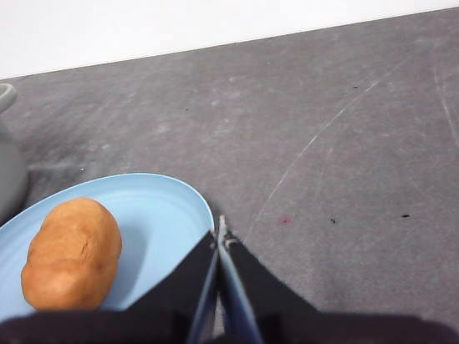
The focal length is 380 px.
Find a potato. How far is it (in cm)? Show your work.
Position in the image: (68, 271)
Opposite edges: (31, 243), (116, 270)
Size in the image = √((116 − 31)² + (270 − 243)²) = 89 px
True size ≈ 5.9 cm
Distance from the camera = focal length × true size ÷ size in the image = 380 × 5.9 ÷ 89 = 25.2 cm
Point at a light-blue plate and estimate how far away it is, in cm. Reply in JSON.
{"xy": [164, 217], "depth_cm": 33.3}
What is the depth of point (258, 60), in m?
0.644
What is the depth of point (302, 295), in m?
0.250
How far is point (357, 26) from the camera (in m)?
0.690
